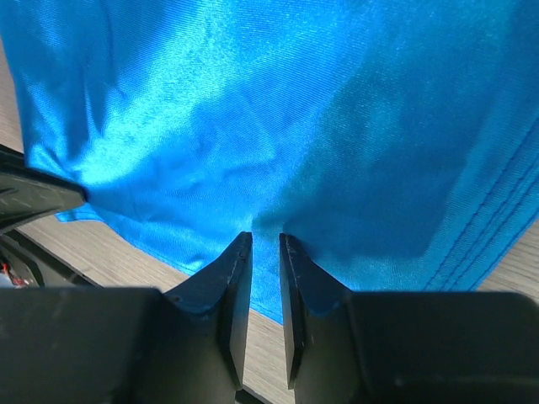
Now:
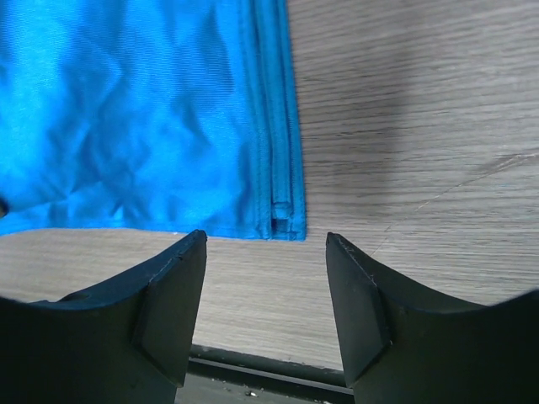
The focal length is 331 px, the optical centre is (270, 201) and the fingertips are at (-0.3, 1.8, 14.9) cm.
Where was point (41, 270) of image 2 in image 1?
[89, 245]
